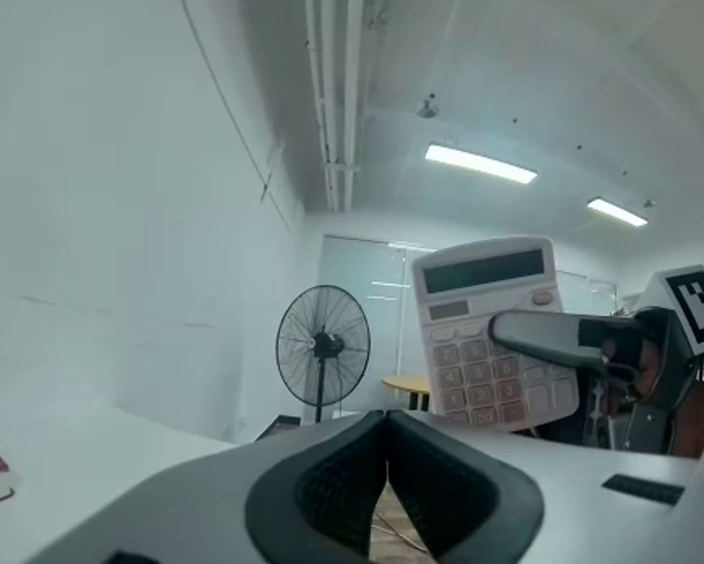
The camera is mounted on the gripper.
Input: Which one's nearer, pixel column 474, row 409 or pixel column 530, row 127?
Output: pixel column 474, row 409
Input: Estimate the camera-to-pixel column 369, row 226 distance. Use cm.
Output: 313
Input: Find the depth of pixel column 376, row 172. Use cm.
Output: 319
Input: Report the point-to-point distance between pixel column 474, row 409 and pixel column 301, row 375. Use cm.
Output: 170
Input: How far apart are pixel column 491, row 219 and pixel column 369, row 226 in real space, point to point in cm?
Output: 186
